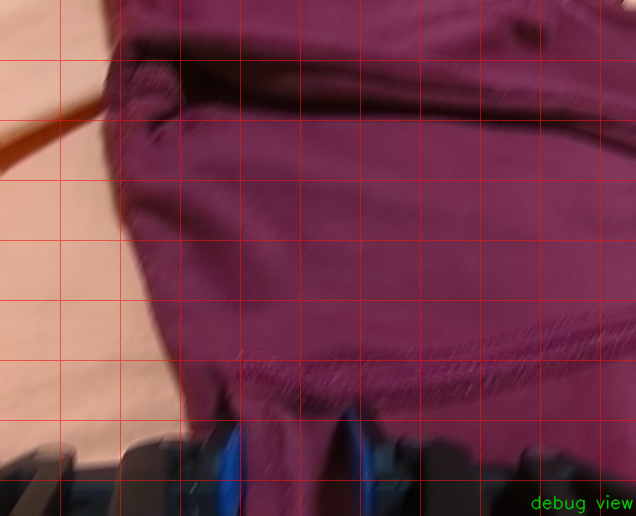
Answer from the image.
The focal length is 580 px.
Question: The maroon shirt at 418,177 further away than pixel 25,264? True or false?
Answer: True.

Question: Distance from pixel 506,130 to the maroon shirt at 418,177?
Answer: Roughly 6.6 cm.

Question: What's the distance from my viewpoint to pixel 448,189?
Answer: Roughly 20.2 cm.

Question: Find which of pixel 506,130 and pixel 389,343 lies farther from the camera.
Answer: Pixel 506,130.

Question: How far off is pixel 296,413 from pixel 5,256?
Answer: Roughly 9.3 cm.

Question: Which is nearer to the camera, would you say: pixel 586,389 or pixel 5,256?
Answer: Pixel 5,256.

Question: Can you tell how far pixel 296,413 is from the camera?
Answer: Roughly 14.6 cm.

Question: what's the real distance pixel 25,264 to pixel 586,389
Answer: Roughly 18.7 cm.

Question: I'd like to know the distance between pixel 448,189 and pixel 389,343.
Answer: Roughly 6.6 cm.

